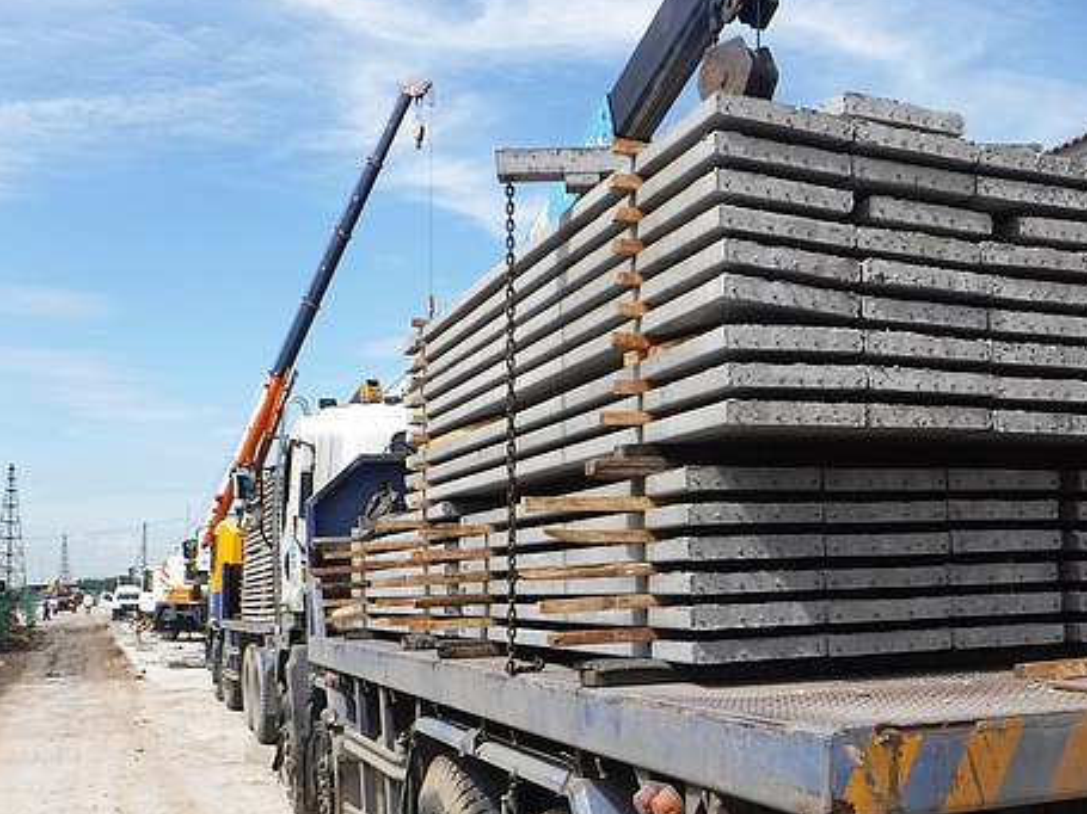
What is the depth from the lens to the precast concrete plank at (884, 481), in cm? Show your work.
Edge pixels: (823, 482), (945, 481)
Real size parallel to the image plane: about 36.9 cm
Size in the image = sqrt((945 - 823)^2 + (482 - 481)^2) = 122 px
Focal length: about 1250 px
Depth = focal length * real size / size in the image = 1250 * 36.9 / 122 = 378.1 cm
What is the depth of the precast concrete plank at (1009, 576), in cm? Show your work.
Edge pixels: (947, 574), (1058, 574)
Real size parallel to the image plane: about 35.0 cm
Size in the image = 1058 - 947 = 111 px
Depth = focal length * real size / size in the image = 1250 * 35.0 / 111 = 394.1 cm
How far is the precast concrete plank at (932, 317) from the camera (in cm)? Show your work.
Edge pixels: (861, 309), (987, 325)
Real size parallel to the image plane: about 37.2 cm
Size in the image = sqrt((987 - 861)^2 + (325 - 309)^2) = 127 px
Depth = focal length * real size / size in the image = 1250 * 37.2 / 127 = 366.1 cm
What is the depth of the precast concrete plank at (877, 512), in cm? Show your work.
Edge pixels: (823, 514), (945, 511)
Real size parallel to the image plane: about 36.5 cm
Size in the image = sqrt((945 - 823)^2 + (514 - 511)^2) = 122 px
Depth = focal length * real size / size in the image = 1250 * 36.5 / 122 = 374.0 cm
